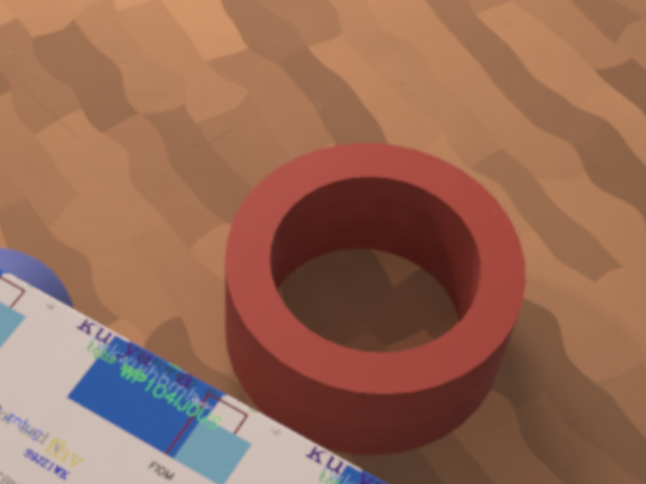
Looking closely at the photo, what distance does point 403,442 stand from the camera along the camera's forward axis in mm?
484

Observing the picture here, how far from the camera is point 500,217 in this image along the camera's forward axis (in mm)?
495

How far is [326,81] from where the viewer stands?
0.59m

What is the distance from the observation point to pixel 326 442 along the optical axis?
0.48 m

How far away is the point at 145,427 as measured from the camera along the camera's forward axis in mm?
269

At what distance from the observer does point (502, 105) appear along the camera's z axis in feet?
1.93

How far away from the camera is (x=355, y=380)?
45.2 cm

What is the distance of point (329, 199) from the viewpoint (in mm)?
508
